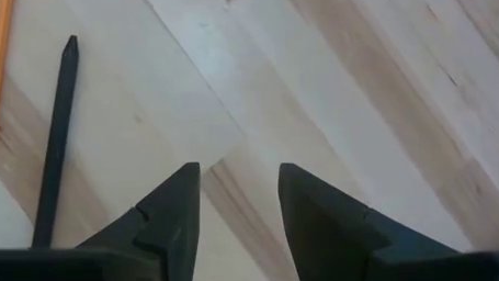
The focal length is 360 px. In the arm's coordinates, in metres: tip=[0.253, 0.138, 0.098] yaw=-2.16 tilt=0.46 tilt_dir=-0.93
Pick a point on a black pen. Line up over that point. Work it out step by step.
Black pen: pixel (56, 135)
Where the gripper would land: (193, 158)
Error right in the picture ≈ -0.081 m
Error up in the picture ≈ 0.013 m
Picture right, in the arm's axes = (cos(yaw), sin(yaw)) = (cos(-2.16), sin(-2.16)) = (-0.556, -0.831)
Picture up, in the arm's axes = (-sin(yaw), cos(yaw)) = (0.831, -0.556)
Move = error right × picture right + error up × picture up = -0.081 × (-0.556, -0.831) + 0.013 × (0.831, -0.556) = (0.056, 0.060) m
Target = tip + move = (0.253, 0.138) + (0.056, 0.060) = (0.309, 0.198) m
Length of the move = √(0.056² + 0.060²) = 0.082 m
Already lined up (within 0.02 m)? 0.082 ≥ 0.02, so no
